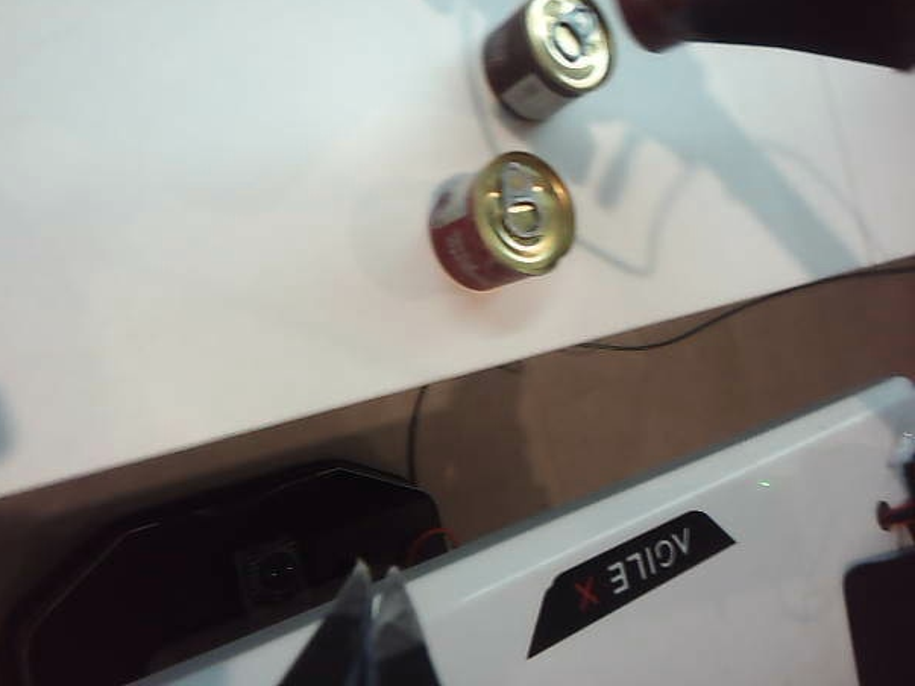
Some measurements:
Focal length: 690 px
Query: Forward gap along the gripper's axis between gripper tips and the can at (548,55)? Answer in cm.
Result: 26.5
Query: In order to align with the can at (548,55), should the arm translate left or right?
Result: right
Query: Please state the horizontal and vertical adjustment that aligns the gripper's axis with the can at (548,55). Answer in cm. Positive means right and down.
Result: [5.4, -3.4]
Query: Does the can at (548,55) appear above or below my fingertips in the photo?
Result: above
